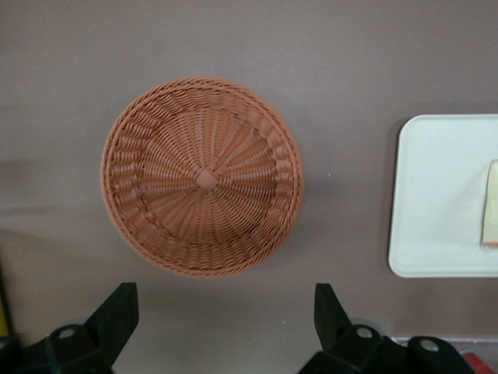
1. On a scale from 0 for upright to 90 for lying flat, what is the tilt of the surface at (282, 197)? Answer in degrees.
29
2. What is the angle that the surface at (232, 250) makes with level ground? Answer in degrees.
60
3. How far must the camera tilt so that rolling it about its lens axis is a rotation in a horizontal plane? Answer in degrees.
11
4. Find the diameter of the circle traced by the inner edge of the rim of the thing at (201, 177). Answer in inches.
11
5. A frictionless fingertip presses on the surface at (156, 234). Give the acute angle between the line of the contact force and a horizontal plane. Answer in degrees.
34
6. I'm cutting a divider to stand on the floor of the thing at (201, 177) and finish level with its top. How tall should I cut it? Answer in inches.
2
